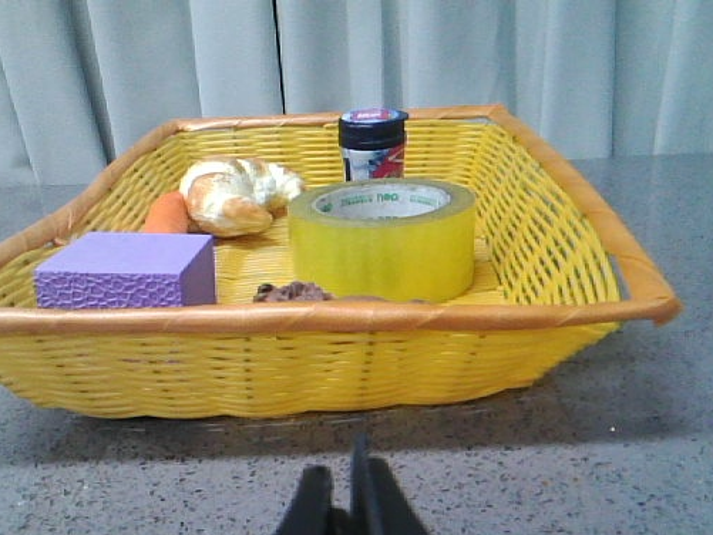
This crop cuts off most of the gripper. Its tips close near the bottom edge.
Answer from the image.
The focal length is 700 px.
tip-to-dark jar offset: Right by 2.2 cm / up by 1.9 cm / forward by 39.4 cm
remaining end effector advance to the tape: 26.1 cm
the yellow basket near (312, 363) fingertip range: 15.0 cm
tool tip to the purple sponge along axis: 17.1 cm
side offset from the fingertips to the purple sponge: Left by 8.7 cm
